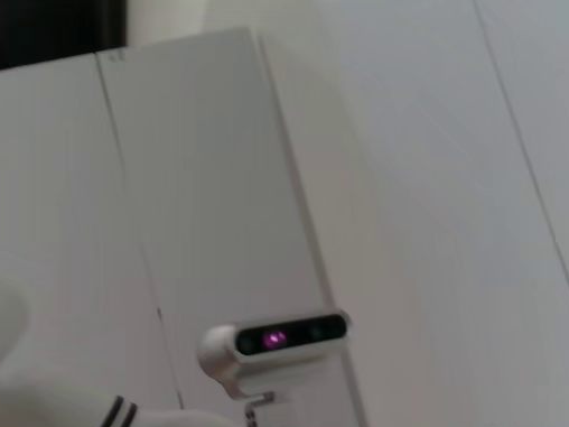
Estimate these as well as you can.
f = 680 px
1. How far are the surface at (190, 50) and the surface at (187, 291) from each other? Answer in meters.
0.531 meters.
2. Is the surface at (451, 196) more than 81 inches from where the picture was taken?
No.
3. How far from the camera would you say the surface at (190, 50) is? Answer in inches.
59.2 inches.
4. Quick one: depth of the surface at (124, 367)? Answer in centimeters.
136.9 centimeters.
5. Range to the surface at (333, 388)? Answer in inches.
55.4 inches.
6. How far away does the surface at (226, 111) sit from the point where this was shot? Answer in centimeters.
148.1 centimeters.
